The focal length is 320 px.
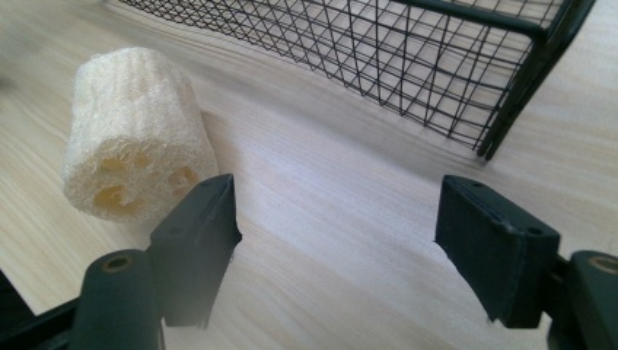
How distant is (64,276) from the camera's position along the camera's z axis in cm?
18.2

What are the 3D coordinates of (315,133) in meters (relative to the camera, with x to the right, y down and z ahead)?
(0.004, -0.024, 0.184)

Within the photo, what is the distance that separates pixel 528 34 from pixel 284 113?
0.131 metres

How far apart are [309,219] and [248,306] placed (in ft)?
0.168

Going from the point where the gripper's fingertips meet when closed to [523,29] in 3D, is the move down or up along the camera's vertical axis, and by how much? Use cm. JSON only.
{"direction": "up", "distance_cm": 4.7}

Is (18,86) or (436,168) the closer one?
(436,168)

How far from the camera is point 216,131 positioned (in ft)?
0.661

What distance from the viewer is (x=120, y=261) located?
6.5cm

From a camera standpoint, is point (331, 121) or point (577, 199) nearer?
point (577, 199)

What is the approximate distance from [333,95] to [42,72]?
0.874 ft

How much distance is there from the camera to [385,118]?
0.580 feet

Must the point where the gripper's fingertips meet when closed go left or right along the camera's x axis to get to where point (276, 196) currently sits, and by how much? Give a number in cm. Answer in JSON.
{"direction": "left", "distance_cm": 2.6}

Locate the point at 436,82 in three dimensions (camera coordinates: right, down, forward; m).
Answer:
(0.072, -0.052, 0.179)

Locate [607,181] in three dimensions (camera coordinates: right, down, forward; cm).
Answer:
(13.0, 0.3, 13.8)

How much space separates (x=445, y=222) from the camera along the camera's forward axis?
9.7 cm

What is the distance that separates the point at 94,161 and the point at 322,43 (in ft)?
0.498

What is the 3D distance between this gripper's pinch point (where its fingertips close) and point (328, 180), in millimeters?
57

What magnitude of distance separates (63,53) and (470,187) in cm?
34.7

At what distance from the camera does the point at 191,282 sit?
6.9cm

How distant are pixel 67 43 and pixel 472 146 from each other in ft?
1.132

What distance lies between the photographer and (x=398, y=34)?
200mm

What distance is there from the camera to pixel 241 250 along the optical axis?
0.164 meters

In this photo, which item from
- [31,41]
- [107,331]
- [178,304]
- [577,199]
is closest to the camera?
[107,331]

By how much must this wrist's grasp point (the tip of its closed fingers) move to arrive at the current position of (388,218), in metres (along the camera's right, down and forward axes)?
(0.030, 0.014, 0.041)

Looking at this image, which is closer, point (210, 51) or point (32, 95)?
point (210, 51)

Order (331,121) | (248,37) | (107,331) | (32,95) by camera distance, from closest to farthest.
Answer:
(107,331) → (331,121) → (248,37) → (32,95)

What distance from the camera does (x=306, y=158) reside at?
178 millimetres
